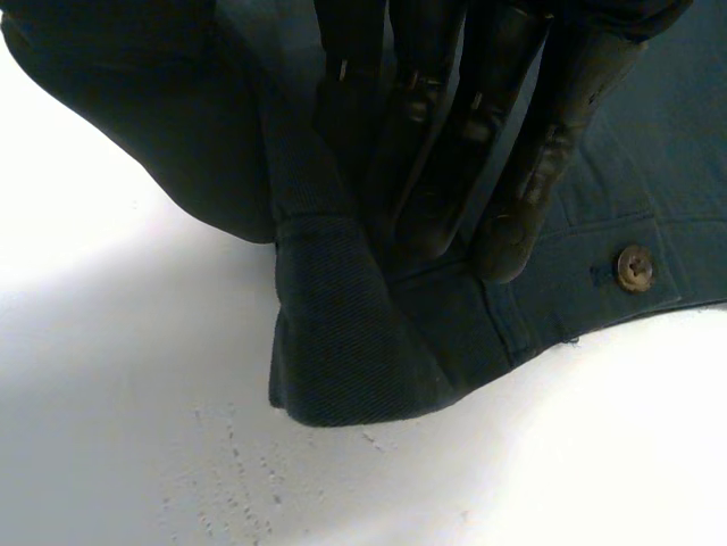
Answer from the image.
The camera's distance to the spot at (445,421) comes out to 0.14 meters.
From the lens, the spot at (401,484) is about 0.14 meters away.
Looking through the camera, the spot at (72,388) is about 0.13 meters away.
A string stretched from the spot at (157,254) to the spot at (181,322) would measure 0.02 meters.
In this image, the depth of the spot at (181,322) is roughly 0.14 meters.
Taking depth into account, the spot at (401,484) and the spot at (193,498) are 0.06 meters apart.
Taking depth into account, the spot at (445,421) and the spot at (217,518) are 0.07 meters apart.
